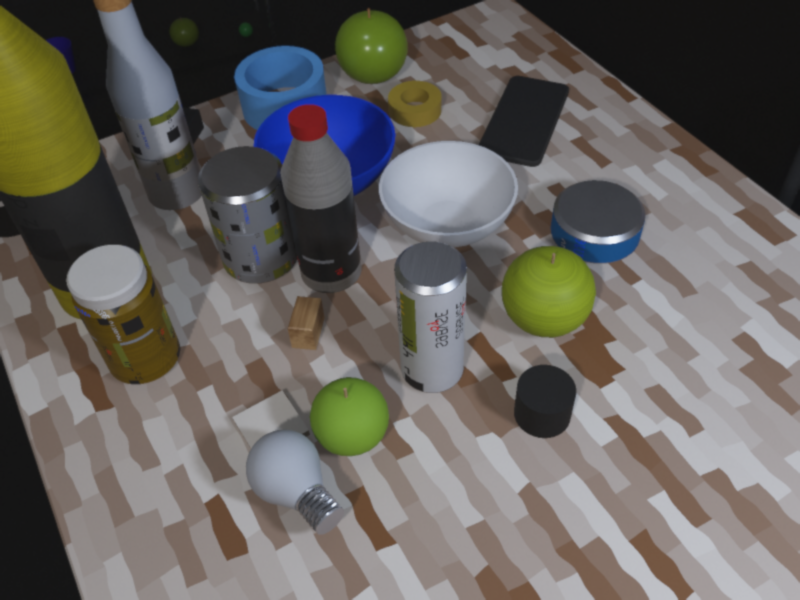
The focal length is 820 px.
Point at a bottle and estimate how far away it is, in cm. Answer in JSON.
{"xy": [320, 203], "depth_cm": 67.2}
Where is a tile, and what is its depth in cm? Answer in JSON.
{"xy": [269, 419], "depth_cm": 66.5}
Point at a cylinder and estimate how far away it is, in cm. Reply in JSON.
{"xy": [544, 401], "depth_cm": 63.2}
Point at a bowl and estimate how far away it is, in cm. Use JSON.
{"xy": [448, 192], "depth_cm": 83.1}
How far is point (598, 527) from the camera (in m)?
0.60
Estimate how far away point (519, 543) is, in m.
0.60
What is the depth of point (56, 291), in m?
0.73
